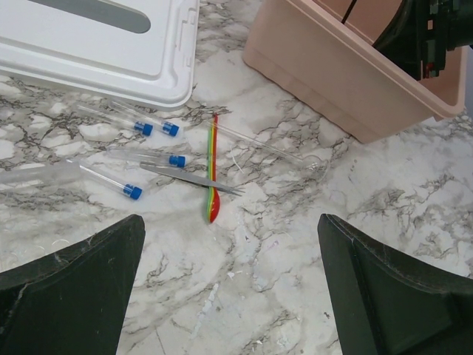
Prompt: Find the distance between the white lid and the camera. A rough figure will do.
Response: Roughly 347 mm from the viewpoint.

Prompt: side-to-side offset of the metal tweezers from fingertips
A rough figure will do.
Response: Roughly 83 mm to the left.

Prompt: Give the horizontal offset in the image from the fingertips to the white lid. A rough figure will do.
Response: Approximately 210 mm to the left.

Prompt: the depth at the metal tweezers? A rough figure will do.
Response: 366 mm or so.

